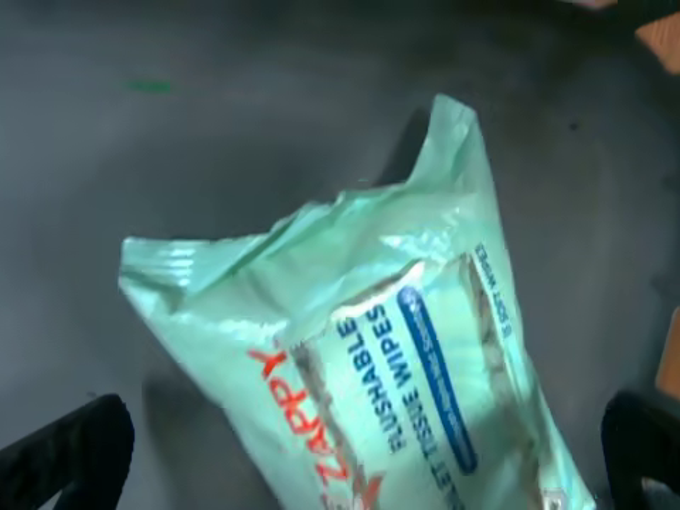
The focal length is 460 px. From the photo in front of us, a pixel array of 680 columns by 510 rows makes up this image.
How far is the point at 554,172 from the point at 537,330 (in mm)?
45

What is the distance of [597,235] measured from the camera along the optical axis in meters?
0.121

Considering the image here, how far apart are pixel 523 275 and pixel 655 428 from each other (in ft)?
0.185

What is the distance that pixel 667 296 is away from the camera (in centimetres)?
11.7

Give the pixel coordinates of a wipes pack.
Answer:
(340, 312)

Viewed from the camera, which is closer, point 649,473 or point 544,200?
point 649,473

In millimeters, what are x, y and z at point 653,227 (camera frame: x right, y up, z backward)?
(83, 7, -116)

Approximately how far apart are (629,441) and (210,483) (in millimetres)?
100

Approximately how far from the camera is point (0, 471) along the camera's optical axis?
0.230 ft

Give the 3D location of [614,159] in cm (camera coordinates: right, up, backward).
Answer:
(7.2, 2.5, -11.5)

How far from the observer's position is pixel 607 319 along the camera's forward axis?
0.407ft

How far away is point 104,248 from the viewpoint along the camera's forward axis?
0.340 ft

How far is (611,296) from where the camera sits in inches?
4.83

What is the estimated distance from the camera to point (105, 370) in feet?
0.355

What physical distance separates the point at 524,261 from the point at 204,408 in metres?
0.093

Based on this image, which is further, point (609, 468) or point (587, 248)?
point (587, 248)

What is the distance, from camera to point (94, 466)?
0.281ft

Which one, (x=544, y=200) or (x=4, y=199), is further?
(x=544, y=200)
